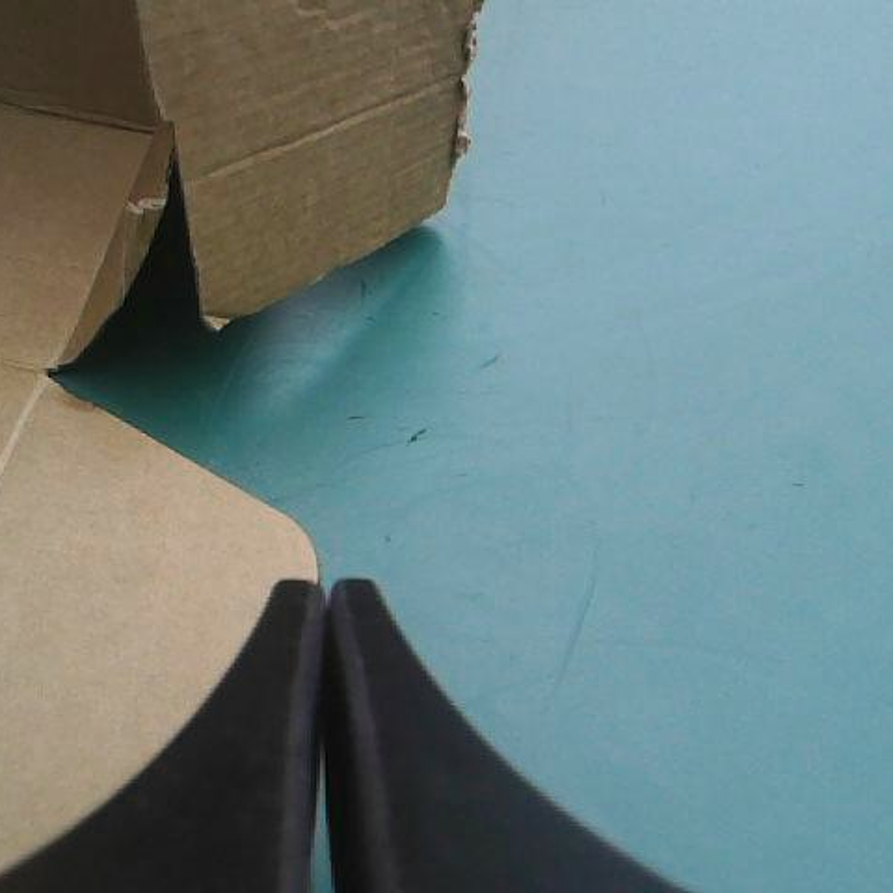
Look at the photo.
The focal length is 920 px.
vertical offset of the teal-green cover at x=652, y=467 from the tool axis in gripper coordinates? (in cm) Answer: 3.3cm down
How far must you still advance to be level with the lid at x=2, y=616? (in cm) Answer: 10.4cm
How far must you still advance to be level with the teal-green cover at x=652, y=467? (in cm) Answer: 12.9cm
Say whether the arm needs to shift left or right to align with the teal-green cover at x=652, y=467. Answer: Right
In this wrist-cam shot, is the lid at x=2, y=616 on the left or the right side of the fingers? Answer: Left
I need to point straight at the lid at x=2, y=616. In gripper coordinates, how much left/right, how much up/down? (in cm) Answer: 8.4cm left, 6.5cm down
